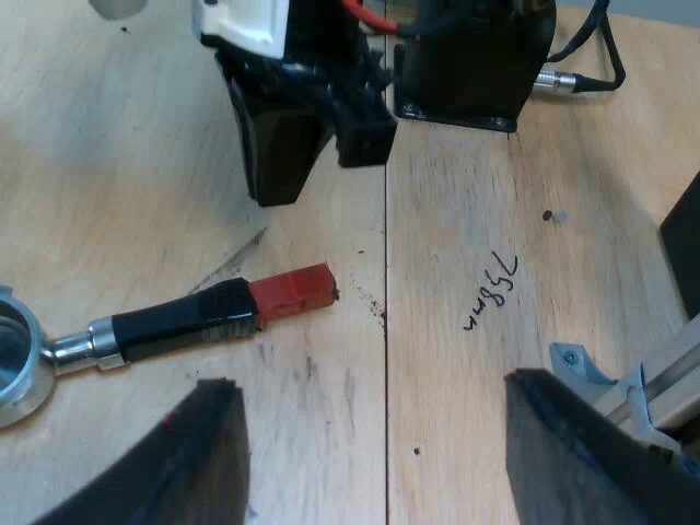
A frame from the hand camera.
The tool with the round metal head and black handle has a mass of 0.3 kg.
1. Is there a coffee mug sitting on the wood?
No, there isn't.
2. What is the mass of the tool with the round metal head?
0.3 kg
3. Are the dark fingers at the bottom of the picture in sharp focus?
No, they look blurry.
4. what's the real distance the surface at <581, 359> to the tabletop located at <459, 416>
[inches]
3.5
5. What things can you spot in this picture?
A portafilter-like tool, a black gripper, cables, a metal bracket, a wooden surface and handwriting.
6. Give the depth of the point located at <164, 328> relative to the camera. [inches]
13.4
